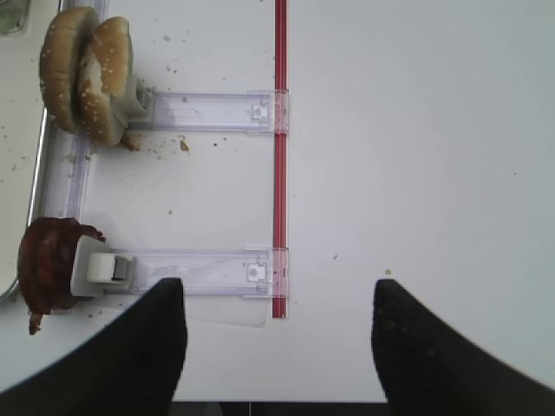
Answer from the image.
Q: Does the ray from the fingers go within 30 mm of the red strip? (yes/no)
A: No.
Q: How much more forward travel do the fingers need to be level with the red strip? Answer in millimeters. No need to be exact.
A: 224 mm.
